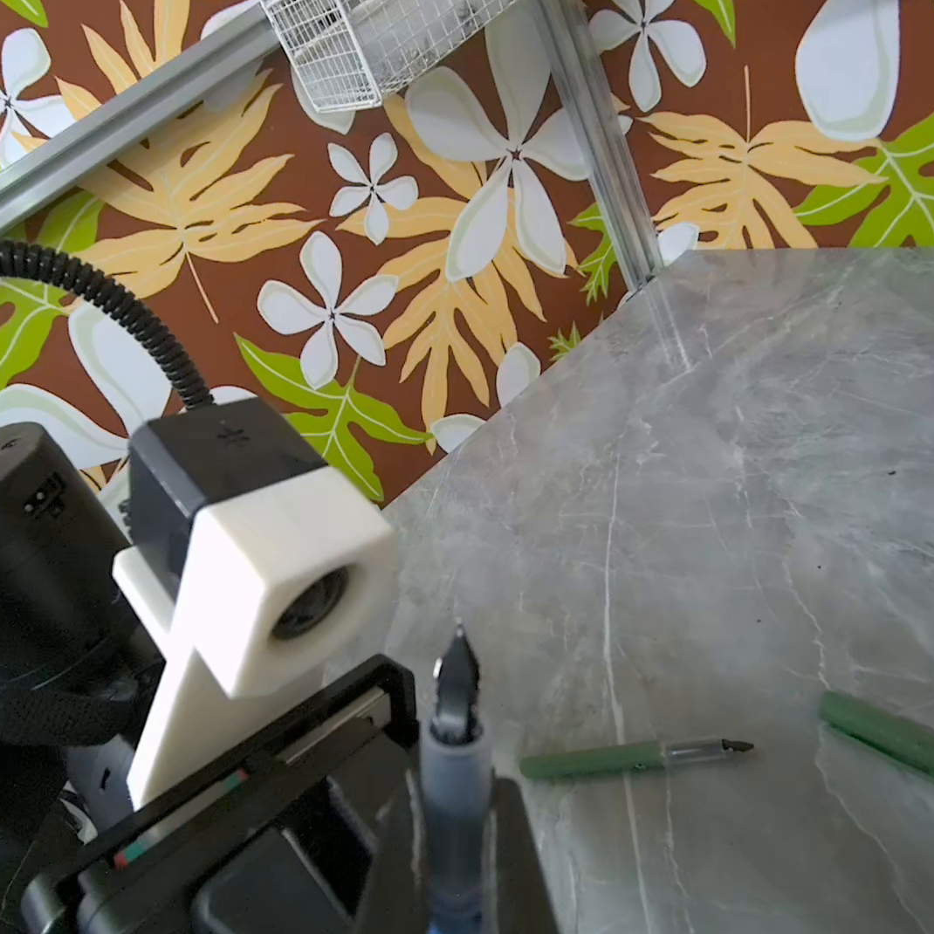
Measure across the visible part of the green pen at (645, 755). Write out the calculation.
Physical span ~ 12.2 cm
Edges: (520, 768), (753, 745)
Apparent span = sqrt((753 - 520)**2 + (768 - 745)**2) = 234 px
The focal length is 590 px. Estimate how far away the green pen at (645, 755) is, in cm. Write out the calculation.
Distance = focal length * physical span / apparent span = 590 * 12.2 / 234 = 30.8 cm
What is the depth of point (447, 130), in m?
0.627
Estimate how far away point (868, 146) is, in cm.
47.8
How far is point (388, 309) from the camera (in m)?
0.655
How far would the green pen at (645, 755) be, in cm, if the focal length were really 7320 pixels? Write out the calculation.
Distance = focal length * physical span / apparent span = 7320 * 12.2 / 234 = 381.6 cm
